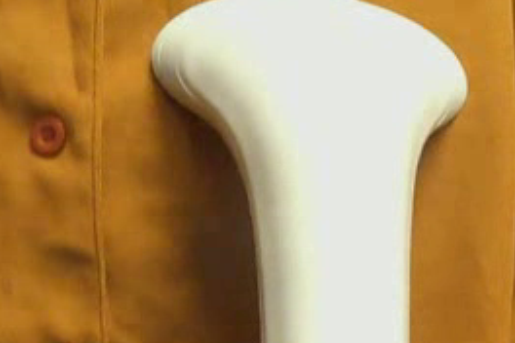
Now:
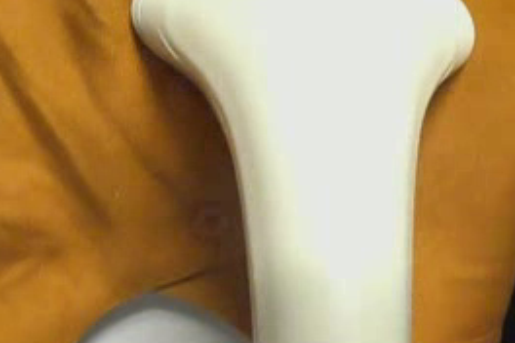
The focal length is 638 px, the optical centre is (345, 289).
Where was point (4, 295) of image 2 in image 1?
out of view
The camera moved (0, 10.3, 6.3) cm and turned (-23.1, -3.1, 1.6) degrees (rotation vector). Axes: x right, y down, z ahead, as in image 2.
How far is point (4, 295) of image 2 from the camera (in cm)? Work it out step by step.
Match in image 1: out of view, so can't triangulate
Estimated depth ≈ 23.1 cm
